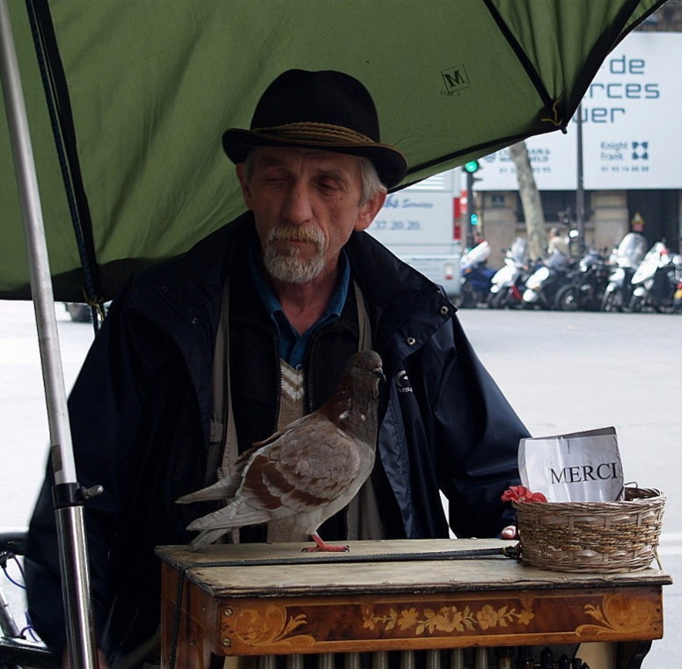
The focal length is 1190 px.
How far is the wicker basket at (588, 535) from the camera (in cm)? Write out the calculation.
Edge pixels: (518, 543), (662, 525)
True size ≈ 25.8 cm
Apparent size = √((662 − 518)² + (543 − 525)²) = 145 px
Distance from the camera = focal length × true size / apparent size = 1190 × 25.8 / 145 = 211.7 cm
